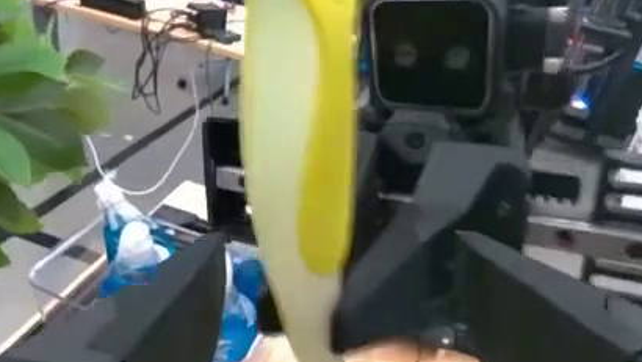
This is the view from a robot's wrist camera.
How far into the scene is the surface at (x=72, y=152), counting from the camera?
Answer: I'd estimate 8.4 inches.
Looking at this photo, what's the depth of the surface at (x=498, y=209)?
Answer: Roughly 6.2 inches from the viewpoint.
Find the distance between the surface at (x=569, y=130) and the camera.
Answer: It's 146.5 inches away.
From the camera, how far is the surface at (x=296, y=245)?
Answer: Depth: 3.9 inches.
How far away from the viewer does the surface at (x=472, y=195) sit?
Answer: It's 5.8 inches away.
